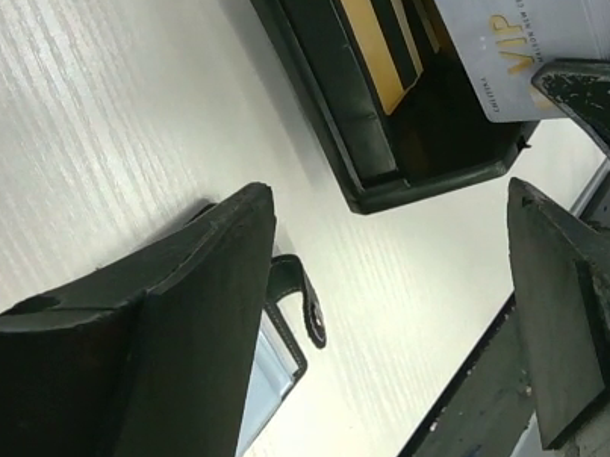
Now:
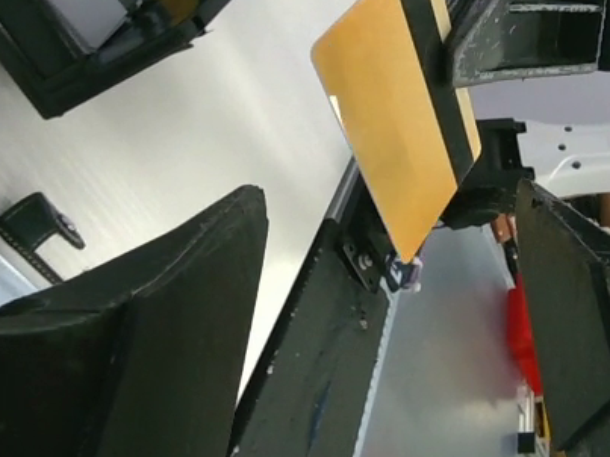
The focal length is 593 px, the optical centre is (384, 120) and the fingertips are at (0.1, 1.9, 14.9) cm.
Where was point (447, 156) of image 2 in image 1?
out of view
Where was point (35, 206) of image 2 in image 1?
[289, 267]
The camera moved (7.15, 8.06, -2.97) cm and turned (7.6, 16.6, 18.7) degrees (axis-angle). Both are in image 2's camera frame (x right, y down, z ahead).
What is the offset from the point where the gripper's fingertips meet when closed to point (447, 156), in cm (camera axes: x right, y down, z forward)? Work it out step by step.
In image 1: out of view, so can't triangulate
Estimated depth ≈ 18.6 cm
Right of the camera = (x − centre x) × depth / focal length = (447 − 384) × 18.6 / 593 = 2.0 cm
Down from the camera = (y − centre y) × depth / focal length = (156 − 120) × 18.6 / 593 = 1.1 cm
From the fingertips = (right, down, depth) − fingertips = (2.0, 1.1, 18.6) − (0.1, 1.9, 14.9) = (1.9, -0.8, 3.7) cm
Is that point where the fingertips would close? no
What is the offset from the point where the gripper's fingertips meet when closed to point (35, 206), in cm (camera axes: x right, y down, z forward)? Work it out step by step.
In image 1: (289, 267)
Lens distortion: small
With the camera's turn undone = (289, 267) rotated by (-7.6, -16.6, -18.7) degrees = (168, 426)
Parallax in y = 426 − 206 = 220 px
Pixels from centre = 426 − 120 = 306 px
Depth = (focal length × move down − pixels from centre × move ahead) / parallax = (593 × 8.06 − 306 × (-2.97)) / 220 = (4779.58 − (-908.82)) / 220 = 5688.4 / 220 = 25.9 cm
Right of the camera ≈ -15.4 cm
Down from the camera ≈ 3.8 cm
From the fingertips = (right, down, depth) − fingertips = (-15.4, 3.8, 25.9) − (0.1, 1.9, 14.9) = (-15.5, 1.9, 11.0) cm
Is that point where the fingertips would close? no
